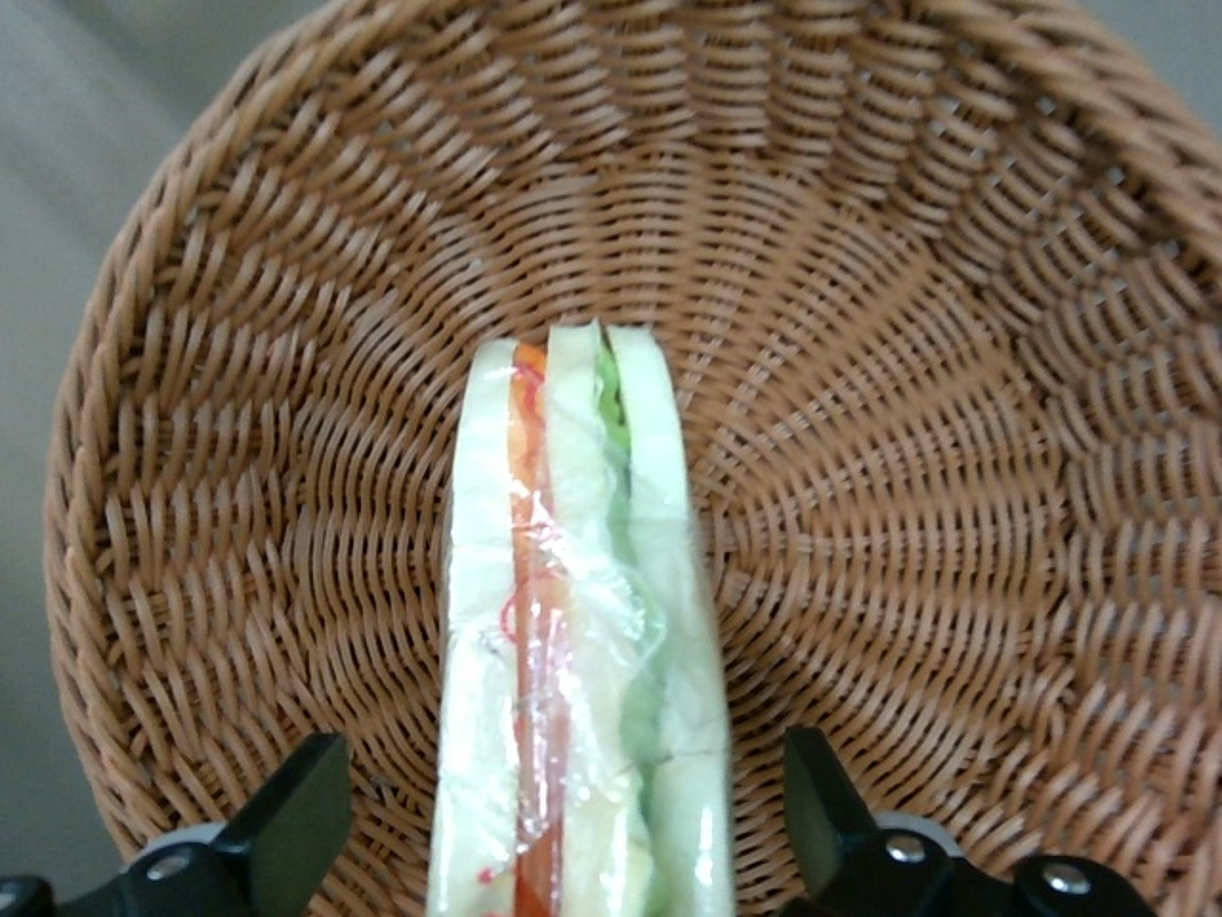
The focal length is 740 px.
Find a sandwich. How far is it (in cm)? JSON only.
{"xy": [583, 669], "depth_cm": 12.7}
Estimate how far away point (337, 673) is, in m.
0.22
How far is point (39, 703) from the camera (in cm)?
24.3
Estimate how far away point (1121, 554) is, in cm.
18.3
